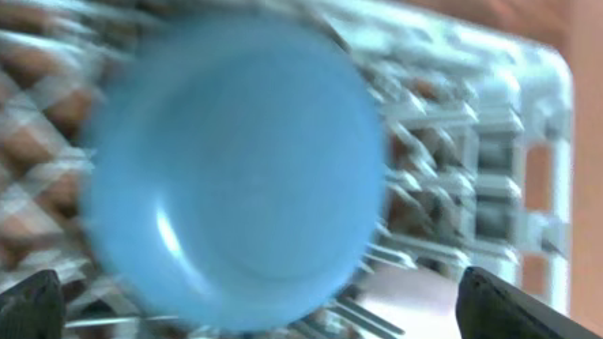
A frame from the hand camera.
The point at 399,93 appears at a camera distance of 15.8 in.
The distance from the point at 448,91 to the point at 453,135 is 1.6 in.
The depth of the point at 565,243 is 14.8 in.
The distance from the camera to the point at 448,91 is 16.8 in.
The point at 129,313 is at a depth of 11.4 in.
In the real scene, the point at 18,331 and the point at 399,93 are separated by 14.6 in, point to point.
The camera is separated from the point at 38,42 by 10.0 in.
